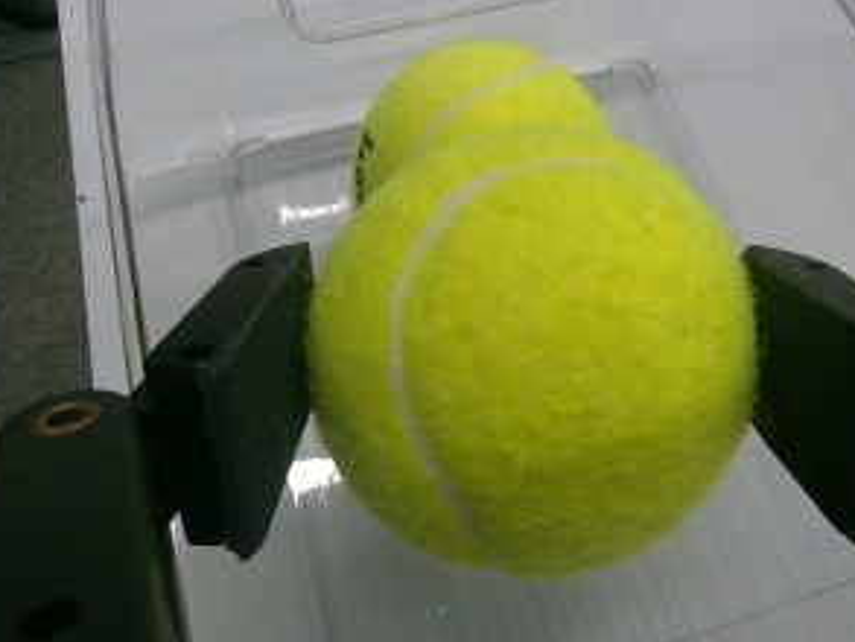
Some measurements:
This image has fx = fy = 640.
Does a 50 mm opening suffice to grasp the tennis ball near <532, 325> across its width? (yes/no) No
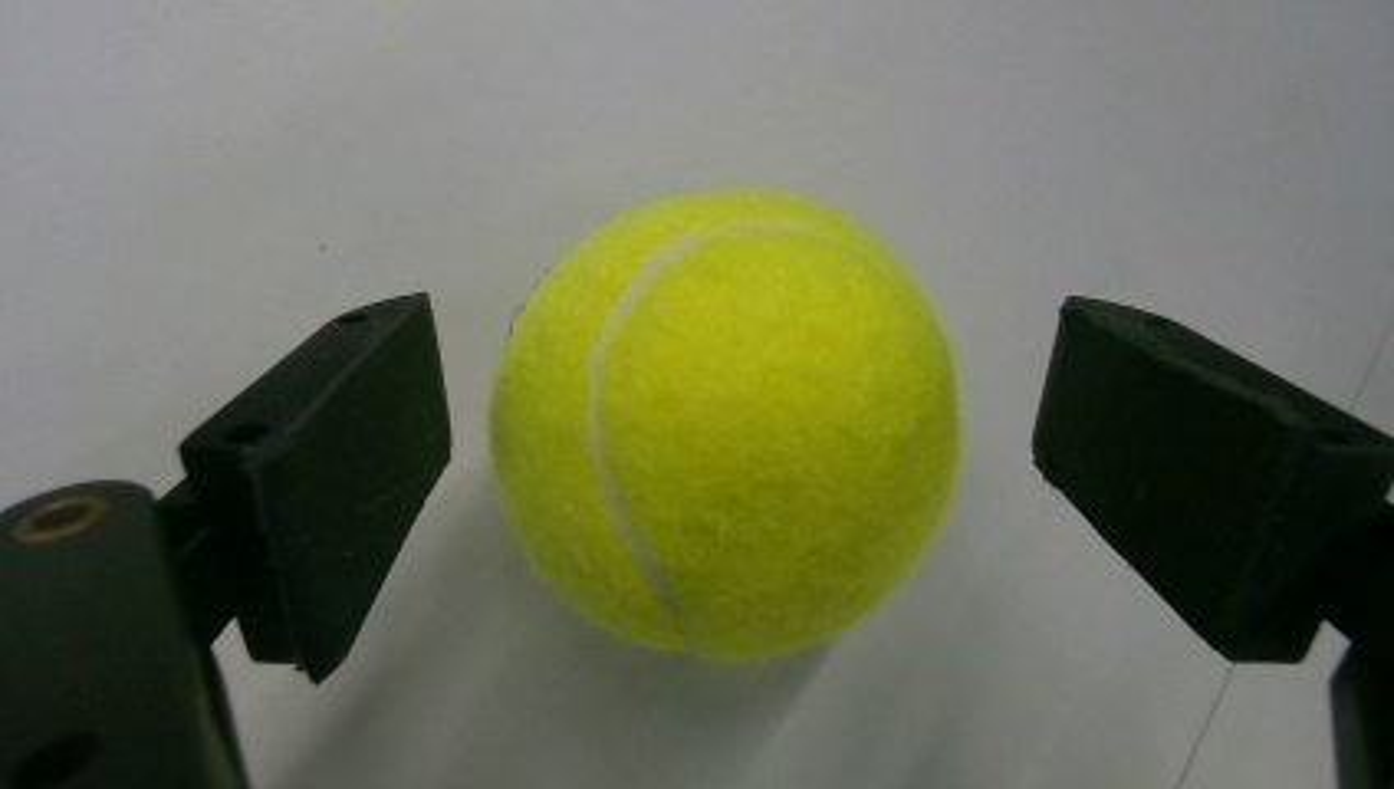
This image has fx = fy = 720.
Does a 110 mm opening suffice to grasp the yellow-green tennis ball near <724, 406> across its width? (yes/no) Yes
